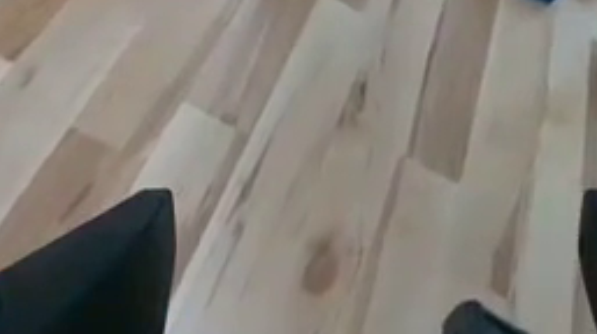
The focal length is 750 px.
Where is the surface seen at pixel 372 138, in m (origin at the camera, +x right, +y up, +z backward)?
(0.047, 0.019, -0.472)

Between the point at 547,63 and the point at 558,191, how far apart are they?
11.9 cm

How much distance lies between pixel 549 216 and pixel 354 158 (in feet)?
0.458

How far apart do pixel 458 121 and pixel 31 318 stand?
1.508 feet

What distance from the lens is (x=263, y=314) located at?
1.271ft

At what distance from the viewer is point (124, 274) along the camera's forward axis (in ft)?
0.280

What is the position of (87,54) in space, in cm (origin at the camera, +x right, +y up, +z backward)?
(-12.0, 6.5, -42.7)

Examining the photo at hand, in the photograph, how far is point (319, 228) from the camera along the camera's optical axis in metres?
0.425

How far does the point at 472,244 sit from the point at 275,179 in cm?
12.8

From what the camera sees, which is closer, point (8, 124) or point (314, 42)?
point (8, 124)

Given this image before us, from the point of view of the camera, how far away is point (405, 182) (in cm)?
46.4

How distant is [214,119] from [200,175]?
0.126 ft

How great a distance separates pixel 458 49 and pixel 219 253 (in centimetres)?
25.5

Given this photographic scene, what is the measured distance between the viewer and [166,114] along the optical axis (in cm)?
42.6

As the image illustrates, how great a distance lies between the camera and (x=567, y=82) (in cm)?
57.4

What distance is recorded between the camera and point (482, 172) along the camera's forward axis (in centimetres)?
49.2

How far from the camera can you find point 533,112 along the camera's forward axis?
0.541 m

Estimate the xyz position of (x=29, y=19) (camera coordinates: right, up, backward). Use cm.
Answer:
(-15.3, 8.4, -42.4)

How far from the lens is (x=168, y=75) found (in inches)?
17.36
